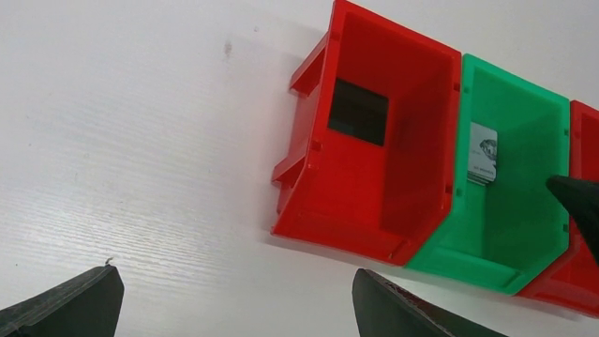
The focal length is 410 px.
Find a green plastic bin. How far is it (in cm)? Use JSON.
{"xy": [501, 237], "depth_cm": 38.9}
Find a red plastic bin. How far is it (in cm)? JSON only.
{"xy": [366, 176], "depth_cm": 37.5}
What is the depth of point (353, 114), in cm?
38.1
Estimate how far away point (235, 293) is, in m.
0.324
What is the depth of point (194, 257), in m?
0.319
